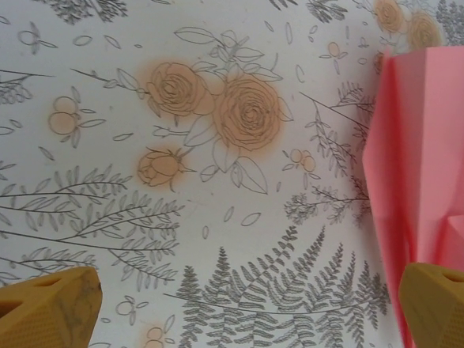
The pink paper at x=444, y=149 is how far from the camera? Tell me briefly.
7.2 inches from the camera.
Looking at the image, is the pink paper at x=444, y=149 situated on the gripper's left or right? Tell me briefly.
Hmm, right.
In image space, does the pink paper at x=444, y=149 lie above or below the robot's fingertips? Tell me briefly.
In the image, the pink paper at x=444, y=149 is above the robot's fingertips.
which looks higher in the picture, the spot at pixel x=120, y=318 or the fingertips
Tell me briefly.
The fingertips are higher in the picture.
